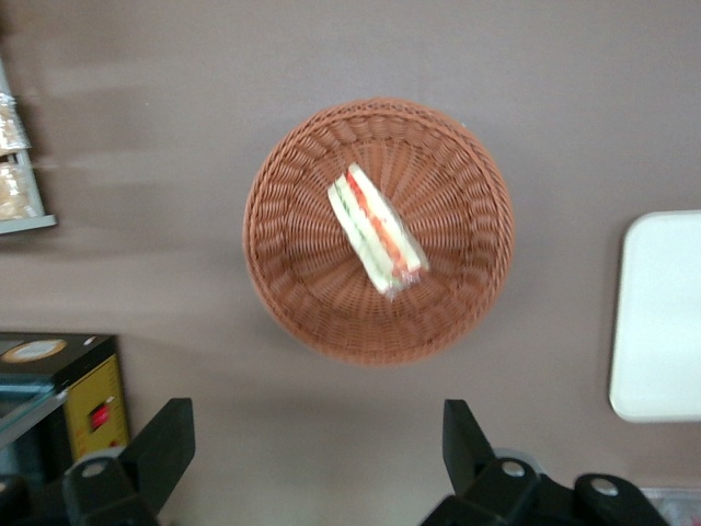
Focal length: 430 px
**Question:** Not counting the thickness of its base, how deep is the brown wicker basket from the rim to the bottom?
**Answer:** About 0.048 metres

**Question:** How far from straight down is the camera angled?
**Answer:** About 13 degrees

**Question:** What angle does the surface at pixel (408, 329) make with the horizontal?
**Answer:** About 52 degrees

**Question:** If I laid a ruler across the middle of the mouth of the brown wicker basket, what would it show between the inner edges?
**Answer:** About 0.272 metres

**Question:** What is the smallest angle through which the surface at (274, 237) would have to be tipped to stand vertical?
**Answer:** About 31 degrees

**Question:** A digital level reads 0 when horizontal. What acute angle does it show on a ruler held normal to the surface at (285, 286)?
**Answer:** About 32 degrees

